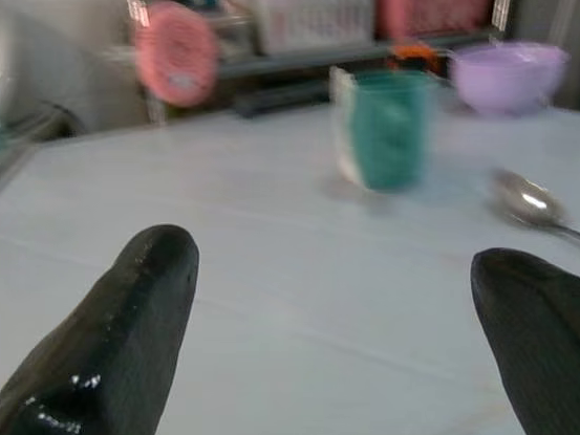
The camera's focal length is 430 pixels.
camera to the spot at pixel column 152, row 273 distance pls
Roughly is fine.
Approx. 8 cm

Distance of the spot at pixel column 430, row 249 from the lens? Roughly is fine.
Approx. 29 cm

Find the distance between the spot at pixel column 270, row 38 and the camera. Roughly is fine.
Approx. 78 cm

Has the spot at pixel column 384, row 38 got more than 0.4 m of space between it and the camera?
Yes

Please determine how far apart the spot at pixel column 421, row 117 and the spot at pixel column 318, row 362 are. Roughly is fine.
Approx. 23 cm

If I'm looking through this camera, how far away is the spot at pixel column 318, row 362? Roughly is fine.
Approx. 21 cm

